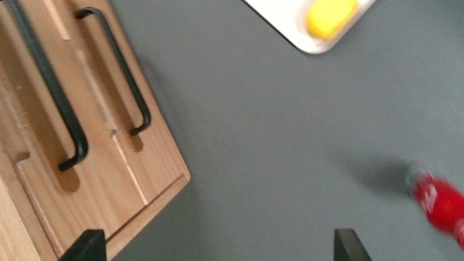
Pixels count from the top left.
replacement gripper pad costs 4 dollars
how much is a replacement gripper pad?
4 dollars
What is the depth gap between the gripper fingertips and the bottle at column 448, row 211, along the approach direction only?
10.5 inches
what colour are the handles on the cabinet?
The handles are black.
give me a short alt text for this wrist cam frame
A wooden cabinet, a red item and a yellow item on a white tray are seen on a grey surface.
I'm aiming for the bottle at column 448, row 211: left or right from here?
right
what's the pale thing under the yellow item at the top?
a white tray or dish
